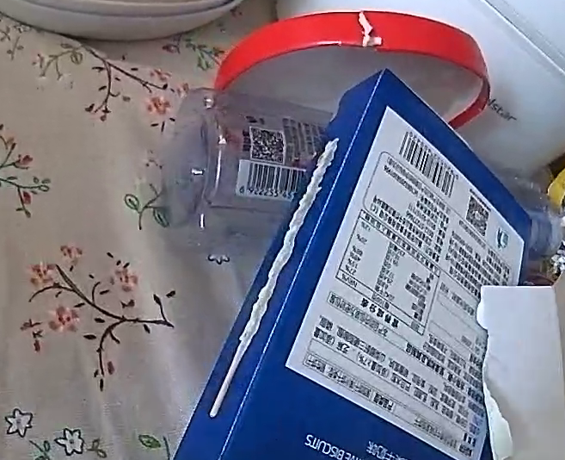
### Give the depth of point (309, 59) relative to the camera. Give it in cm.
18.6 centimeters

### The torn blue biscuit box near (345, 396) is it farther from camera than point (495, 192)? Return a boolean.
False

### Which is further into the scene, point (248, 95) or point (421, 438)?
Point (248, 95)

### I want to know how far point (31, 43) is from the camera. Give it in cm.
23.8 centimeters

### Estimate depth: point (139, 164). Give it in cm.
22.9 centimeters

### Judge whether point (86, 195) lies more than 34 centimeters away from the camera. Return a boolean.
False

